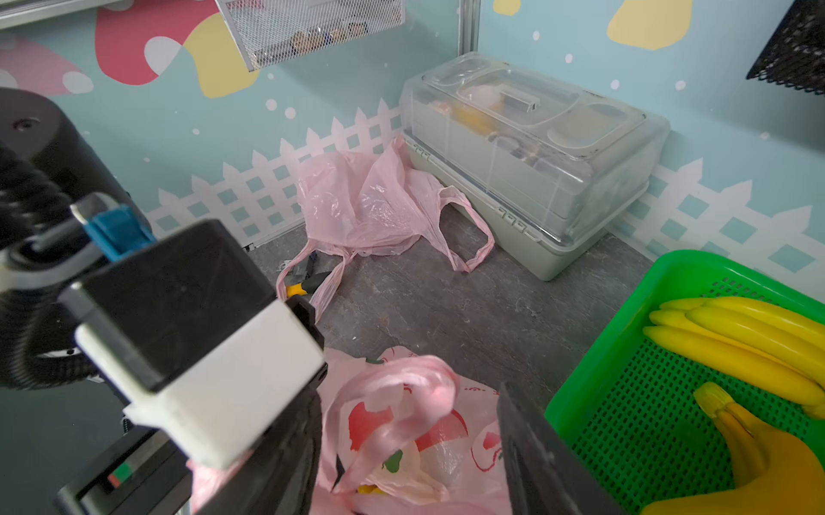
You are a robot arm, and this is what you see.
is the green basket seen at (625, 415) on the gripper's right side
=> yep
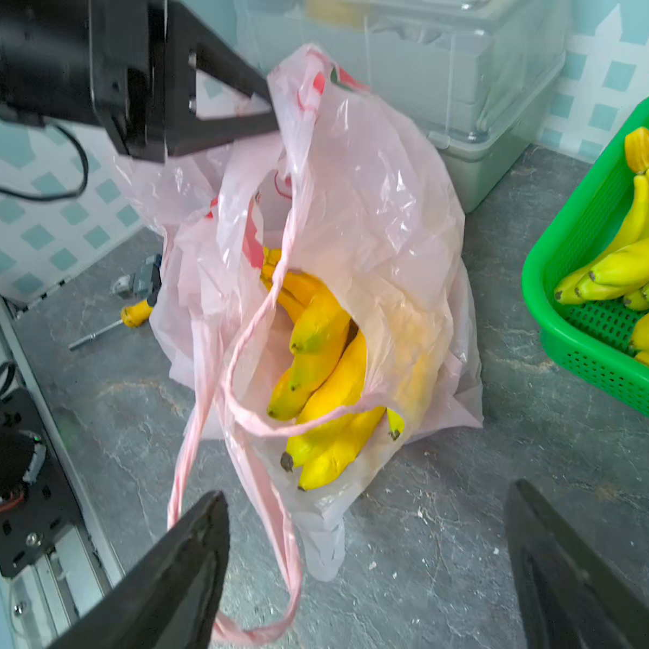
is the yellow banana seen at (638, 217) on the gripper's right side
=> yep
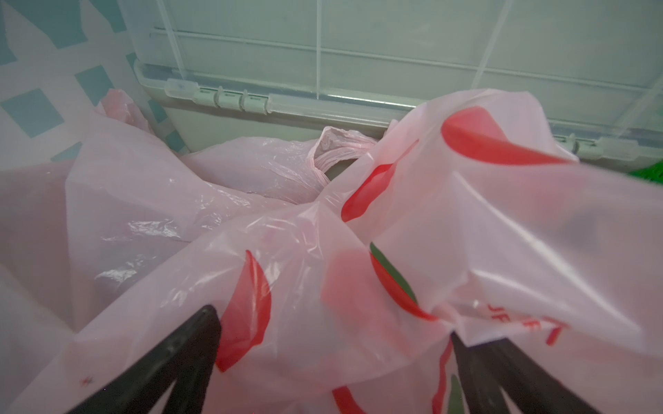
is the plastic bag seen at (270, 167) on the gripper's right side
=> nope
